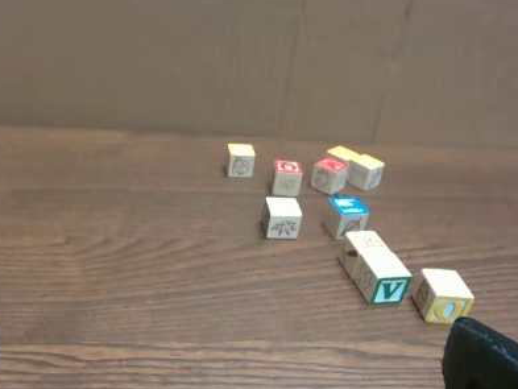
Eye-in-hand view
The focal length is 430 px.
Prompt: If I nudge the pale block near x=442, y=294 horizontally to increase its separation from the gripper, does it move left or right?
Response: right

Prompt: Is the list [the blue-faced cube near x=345, y=212, the pale block near x=442, y=294] already sorted by image x from smallest to largest, with x growing rightward?
Response: yes

Prompt: Once the picture is rotated 180 degrees, which would have the larger top-origin y pixel value, the pale block near x=442, y=294 or the blue-faced cube near x=345, y=212?
Response: the blue-faced cube

Prompt: If y coordinates were measured upward from the bottom edge of the photo, which of the pale block near x=442, y=294 or the blue-faced cube near x=345, y=212 would have the larger y?
Response: the blue-faced cube

